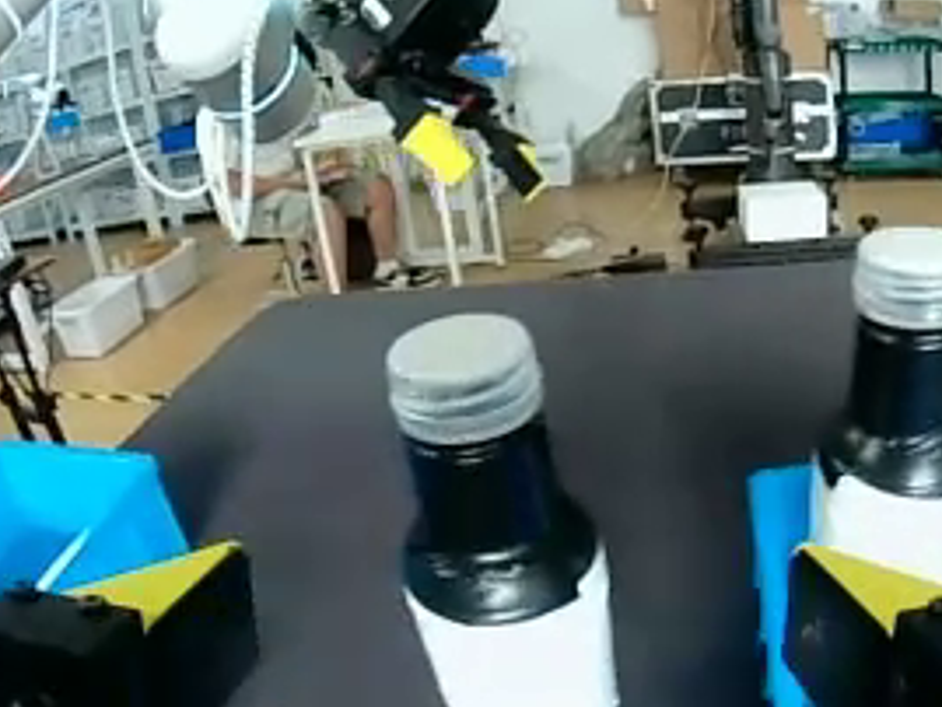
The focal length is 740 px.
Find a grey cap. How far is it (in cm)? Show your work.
Location: (463, 372)
Edge pixels: (390, 379), (541, 379)
Size in pixels = 541 - 390 = 151 px
Actual size ≈ 3.9 cm
Depth = focal length * actual size / size in pixels = 740 * 3.9 / 151 = 19.1 cm
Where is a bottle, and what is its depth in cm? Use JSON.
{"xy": [502, 551], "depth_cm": 19.7}
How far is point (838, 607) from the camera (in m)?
0.09
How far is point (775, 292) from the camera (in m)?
0.68
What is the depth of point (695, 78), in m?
3.82
